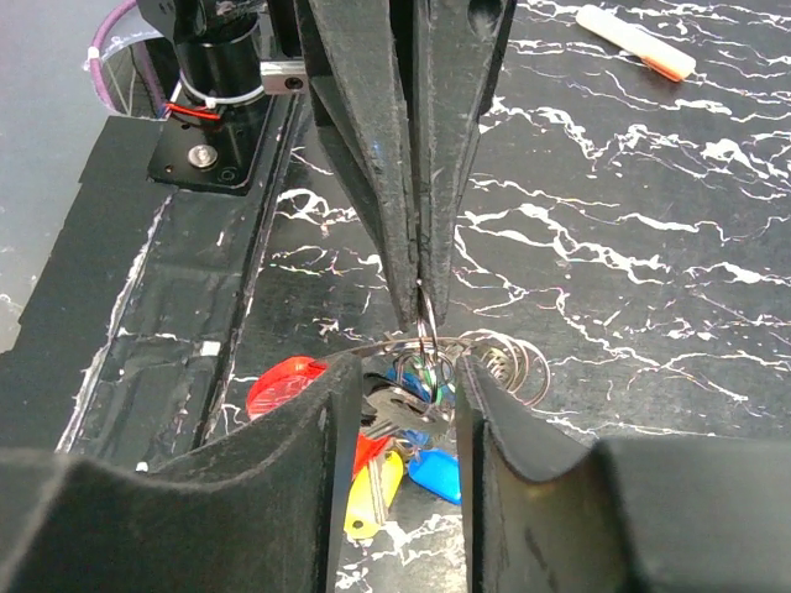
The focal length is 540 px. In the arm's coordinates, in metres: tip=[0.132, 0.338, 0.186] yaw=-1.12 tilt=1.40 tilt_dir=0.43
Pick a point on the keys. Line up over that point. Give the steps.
Keys: pixel (434, 476)
Spot straight below the gripper: (401, 383)
Gap right in the picture ≈ 0.029 m
Gap up in the picture ≈ 0.004 m
Picture right, in the arm's axes = (cos(yaw), sin(yaw)) = (cos(-1.12), sin(-1.12)) = (0.436, -0.900)
Picture up, in the arm's axes = (-sin(yaw), cos(yaw)) = (0.900, 0.436)
Move = gap right × picture right + gap up × picture up = 0.029 × (0.436, -0.900) + 0.004 × (0.900, 0.436) = (0.016, -0.024) m
Target = tip + move = (0.132, 0.338) + (0.016, -0.024) = (0.148, 0.314) m
Length of the move = √(0.016² + (-0.024)²) = 0.029 m
Lined up before moving (within 0.02 m)? 0.029 ≥ 0.02, so no
